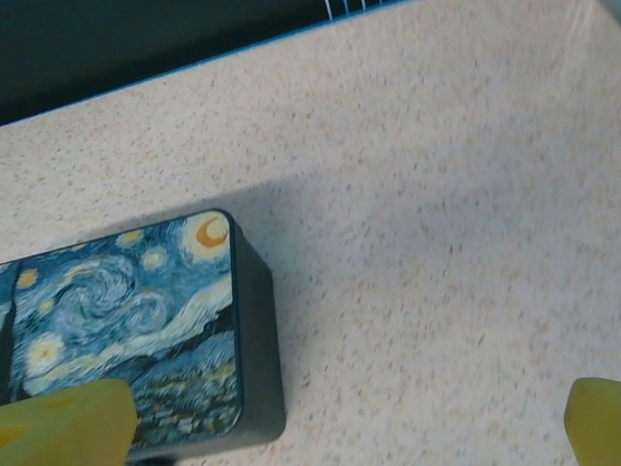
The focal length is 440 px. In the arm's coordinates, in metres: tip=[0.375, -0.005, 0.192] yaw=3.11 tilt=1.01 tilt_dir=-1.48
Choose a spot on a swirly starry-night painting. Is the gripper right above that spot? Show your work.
Swirly starry-night painting: pixel (131, 307)
Spot straight below the gripper: (406, 460)
Offset right in the picture ≈ -0.141 m
Offset up in the picture ≈ 0.073 m
Picture right, in the arm's axes = (cos(yaw), sin(yaw)) = (cos(3.11), sin(3.11)) = (-1.000, 0.032)
Picture up, in the arm's axes = (-sin(yaw), cos(yaw)) = (-0.032, -1.000)
Move = offset right × picture right + offset up × picture up = -0.141 × (-1.000, 0.032) + 0.073 × (-0.032, -1.000) = (0.139, -0.078) m
New position = tip + move = (0.375, -0.005) + (0.139, -0.078) = (0.514, -0.083) m
Distance to move = √(0.139² + (-0.078)²) = 0.159 m
Lined up (within 0.02 m)? 0.159 ≥ 0.02, so no
